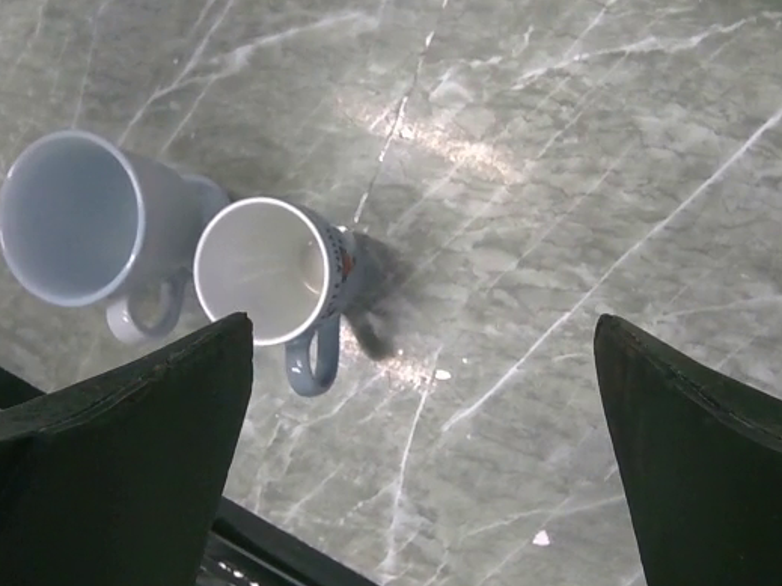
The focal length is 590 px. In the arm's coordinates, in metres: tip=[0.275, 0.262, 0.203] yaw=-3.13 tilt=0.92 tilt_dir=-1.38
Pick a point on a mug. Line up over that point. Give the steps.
Mug: at (273, 262)
Spot straight below the gripper: (517, 297)
Offset right in the picture: about -0.128 m
Offset up in the picture: about 0.020 m
Picture right, in the arm's axes = (cos(yaw), sin(yaw)) = (cos(-3.13), sin(-3.13)) = (-1.000, -0.012)
Picture up, in the arm's axes = (-sin(yaw), cos(yaw)) = (0.012, -1.000)
Move = offset right * picture right + offset up * picture up = -0.128 * (-1.000, -0.012) + 0.020 * (0.012, -1.000) = (0.128, -0.018) m
Target = tip + move = (0.275, 0.262) + (0.128, -0.018) = (0.403, 0.244) m
Length of the move = sqrt(0.128^2 + (-0.018)^2) = 0.129 m
Lined up to begin with (within 0.02 m)? 0.129 >= 0.02, so no
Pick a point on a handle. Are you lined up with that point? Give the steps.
Handle: at (309, 383)
Spot straight below the gripper: (517, 297)
Offset right in the picture: about -0.093 m
Offset up in the picture: about -0.039 m
Picture right, in the arm's axes = (cos(yaw), sin(yaw)) = (cos(-3.13), sin(-3.13)) = (-1.000, -0.012)
Picture up, in the arm's axes = (-sin(yaw), cos(yaw)) = (0.012, -1.000)
Move = offset right * picture right + offset up * picture up = -0.093 * (-1.000, -0.012) + (-0.039) * (0.012, -1.000) = (0.093, 0.040) m
Target = tip + move = (0.275, 0.262) + (0.093, 0.040) = (0.368, 0.302) m
Length of the move = sqrt(0.093^2 + 0.040^2) = 0.101 m
Lined up (within 0.02 m)? 0.101 >= 0.02, so no
